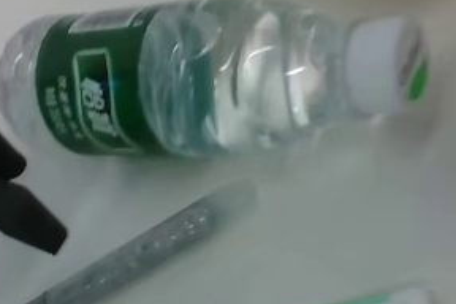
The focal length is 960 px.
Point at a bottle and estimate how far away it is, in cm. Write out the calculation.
Position in the image: (198, 78)
Edges: (203, 0), (222, 156)
Apparent span = sqrt((222 - 203)^2 + (156 - 0)^2) = 157 px
Actual span: about 5.7 cm
Distance = focal length * actual span / apparent span = 960 * 5.7 / 157 = 34.9 cm
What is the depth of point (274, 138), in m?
0.358
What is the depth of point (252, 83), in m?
0.339
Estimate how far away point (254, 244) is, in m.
0.365
